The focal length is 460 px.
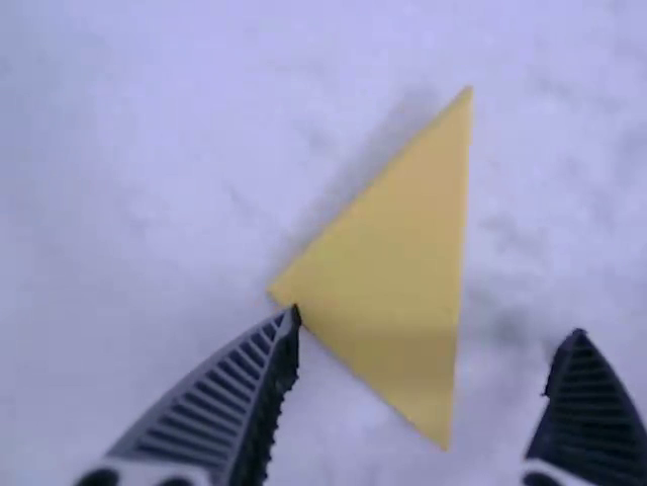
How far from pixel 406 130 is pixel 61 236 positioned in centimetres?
9.5

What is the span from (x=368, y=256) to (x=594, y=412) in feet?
0.185

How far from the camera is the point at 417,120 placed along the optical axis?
109 mm

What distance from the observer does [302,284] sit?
4.70 inches

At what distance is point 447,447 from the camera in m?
0.134

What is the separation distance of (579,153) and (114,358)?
0.448 ft

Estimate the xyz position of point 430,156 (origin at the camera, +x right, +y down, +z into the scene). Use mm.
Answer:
(24, -19, 104)

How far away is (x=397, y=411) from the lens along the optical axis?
134 millimetres

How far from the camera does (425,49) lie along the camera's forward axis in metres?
0.104

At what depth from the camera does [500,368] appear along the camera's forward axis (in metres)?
0.128

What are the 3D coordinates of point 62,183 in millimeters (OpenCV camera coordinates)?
(-68, -15, 119)

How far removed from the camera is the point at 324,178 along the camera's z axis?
11.4 centimetres

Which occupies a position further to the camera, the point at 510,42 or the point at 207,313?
the point at 207,313

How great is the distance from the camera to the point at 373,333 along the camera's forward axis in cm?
12.0

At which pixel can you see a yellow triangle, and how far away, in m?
[398, 272], 0.114 m

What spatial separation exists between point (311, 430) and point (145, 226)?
77 millimetres
